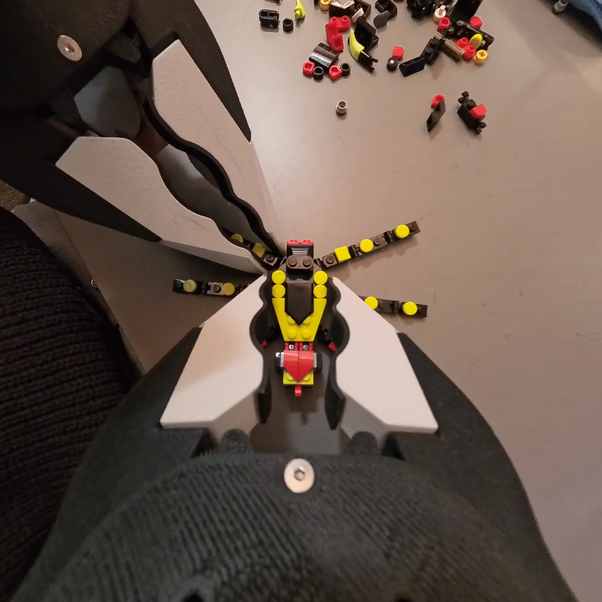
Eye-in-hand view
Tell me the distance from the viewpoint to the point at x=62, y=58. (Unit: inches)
Looks like 3.1 in.
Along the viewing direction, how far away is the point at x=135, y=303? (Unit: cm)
The depth is 16.2 cm.
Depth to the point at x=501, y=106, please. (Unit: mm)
About 180 mm.
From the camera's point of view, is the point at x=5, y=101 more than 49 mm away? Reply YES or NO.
YES
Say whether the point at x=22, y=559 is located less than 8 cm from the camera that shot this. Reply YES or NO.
NO
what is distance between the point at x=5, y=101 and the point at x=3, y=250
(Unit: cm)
That's roughly 11.2 cm.
